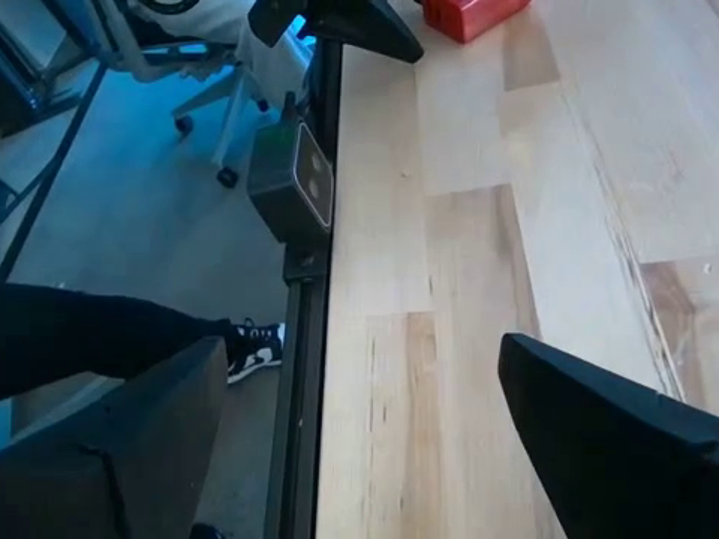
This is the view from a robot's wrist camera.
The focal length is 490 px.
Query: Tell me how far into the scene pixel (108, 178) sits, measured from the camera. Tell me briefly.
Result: Pixel (108, 178) sits 1819 millimeters from the camera.
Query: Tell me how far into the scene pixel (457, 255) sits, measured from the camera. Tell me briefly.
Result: Pixel (457, 255) sits 239 millimeters from the camera.
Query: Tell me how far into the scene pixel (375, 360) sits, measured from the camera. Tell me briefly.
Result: Pixel (375, 360) sits 220 millimeters from the camera.
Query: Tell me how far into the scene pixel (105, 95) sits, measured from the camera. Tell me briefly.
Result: Pixel (105, 95) sits 2197 millimeters from the camera.
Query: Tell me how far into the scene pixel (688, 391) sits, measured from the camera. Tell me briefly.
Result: Pixel (688, 391) sits 183 millimeters from the camera.
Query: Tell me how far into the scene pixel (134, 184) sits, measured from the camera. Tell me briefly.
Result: Pixel (134, 184) sits 1754 millimeters from the camera.
